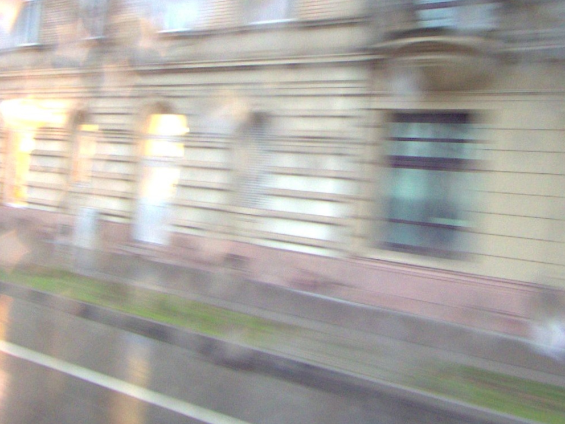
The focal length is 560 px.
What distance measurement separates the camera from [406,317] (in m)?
9.51

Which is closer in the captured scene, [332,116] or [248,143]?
[332,116]

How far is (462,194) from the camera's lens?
10022 millimetres

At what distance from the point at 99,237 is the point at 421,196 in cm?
837

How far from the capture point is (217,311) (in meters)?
8.57

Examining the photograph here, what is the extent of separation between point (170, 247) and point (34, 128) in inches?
254

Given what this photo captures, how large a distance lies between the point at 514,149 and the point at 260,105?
539 cm

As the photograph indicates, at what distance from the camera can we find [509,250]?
8.98m

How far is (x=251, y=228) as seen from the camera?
487 inches

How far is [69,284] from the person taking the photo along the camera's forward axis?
9486 mm

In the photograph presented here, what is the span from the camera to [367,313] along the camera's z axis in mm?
9532

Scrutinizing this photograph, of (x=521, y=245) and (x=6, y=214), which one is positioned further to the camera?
(x=6, y=214)

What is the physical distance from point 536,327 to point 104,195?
35.0ft

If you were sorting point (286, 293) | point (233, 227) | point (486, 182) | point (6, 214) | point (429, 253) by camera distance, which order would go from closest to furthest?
point (486, 182)
point (429, 253)
point (286, 293)
point (233, 227)
point (6, 214)

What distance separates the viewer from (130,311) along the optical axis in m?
7.96

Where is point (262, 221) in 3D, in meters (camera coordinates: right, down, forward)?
(-0.42, 0.22, 12.19)

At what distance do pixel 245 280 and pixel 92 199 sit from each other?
5.58m

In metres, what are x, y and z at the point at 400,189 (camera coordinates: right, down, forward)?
(2.27, -0.42, 10.74)

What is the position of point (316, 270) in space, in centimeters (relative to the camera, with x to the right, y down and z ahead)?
(67, 110, 1098)

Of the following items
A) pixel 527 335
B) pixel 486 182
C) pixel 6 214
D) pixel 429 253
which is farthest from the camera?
pixel 6 214

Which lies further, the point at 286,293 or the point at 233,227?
the point at 233,227

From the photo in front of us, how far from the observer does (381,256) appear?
10.3 meters

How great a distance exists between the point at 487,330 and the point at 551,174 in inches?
101
